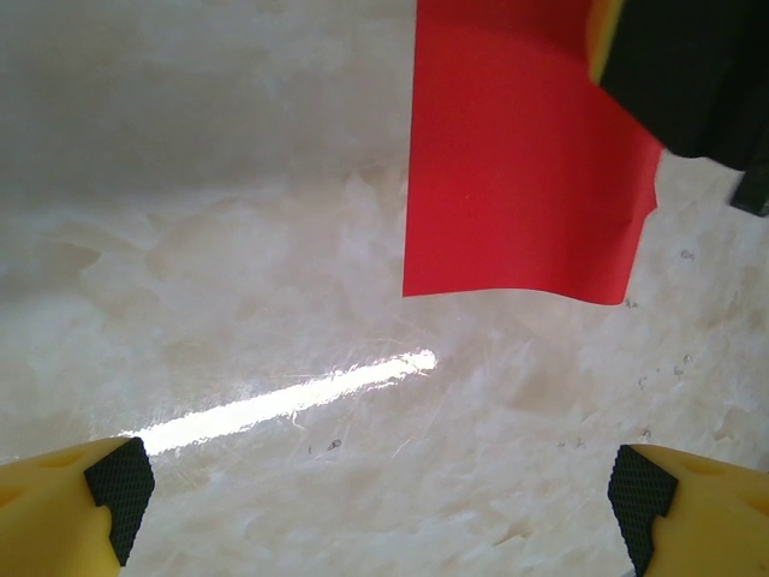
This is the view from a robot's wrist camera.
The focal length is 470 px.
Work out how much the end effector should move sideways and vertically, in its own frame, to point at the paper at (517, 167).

It's 58 millimeters right and 32 millimeters up.

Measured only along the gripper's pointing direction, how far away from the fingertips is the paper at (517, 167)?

133 millimeters or so.

